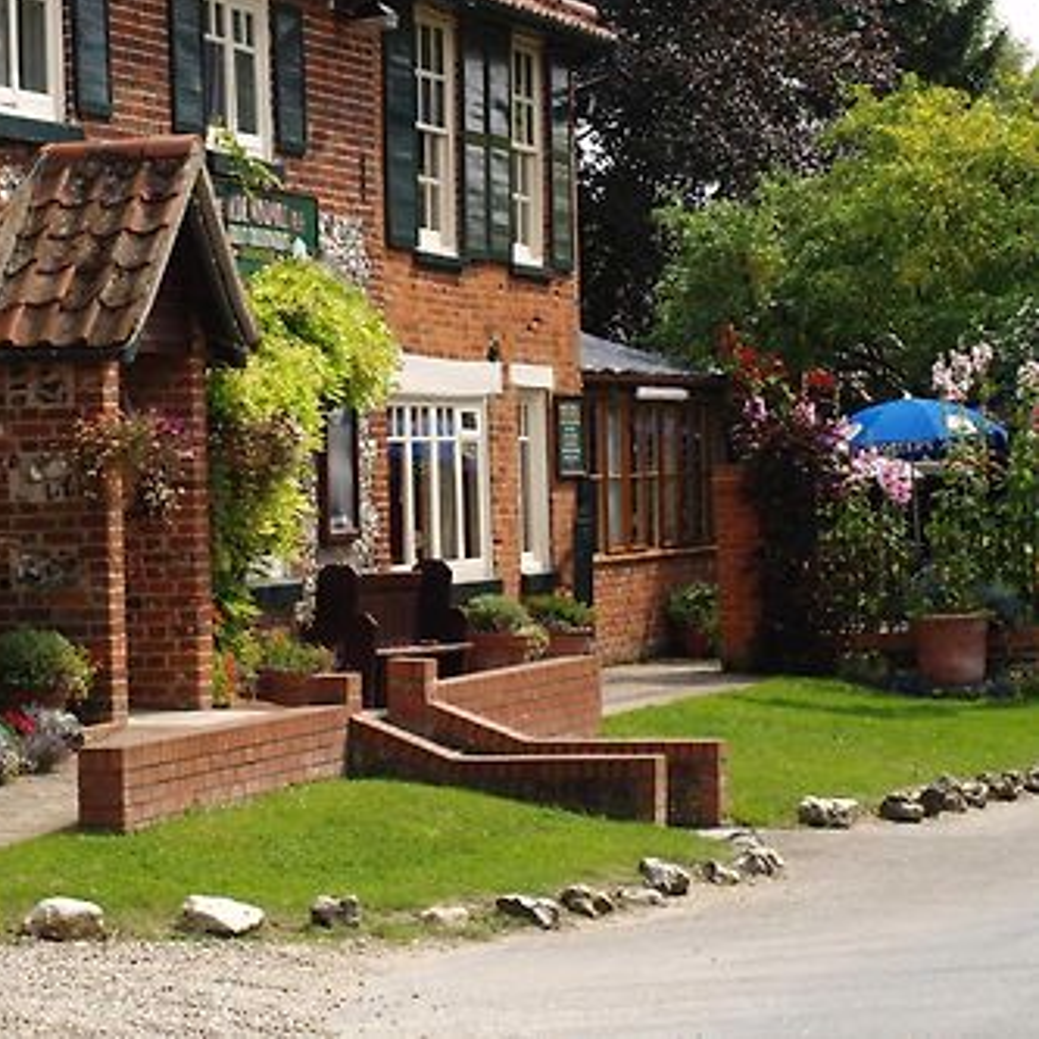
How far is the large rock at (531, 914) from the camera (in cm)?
1483.6
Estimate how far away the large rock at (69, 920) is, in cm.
1344.5
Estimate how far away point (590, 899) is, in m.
15.20
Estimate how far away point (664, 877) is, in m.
16.05
